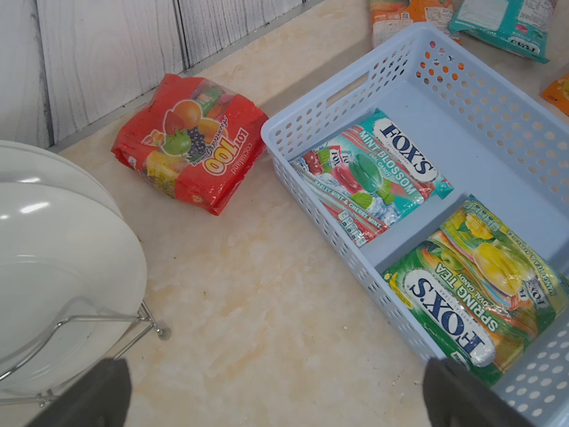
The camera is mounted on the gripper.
the basket at column 538, row 160 lateral displacement from the jaws (cm; count right as positive): 29.8
forward reach from the jaw tips to the basket at column 538, row 160 (cm): 25.7
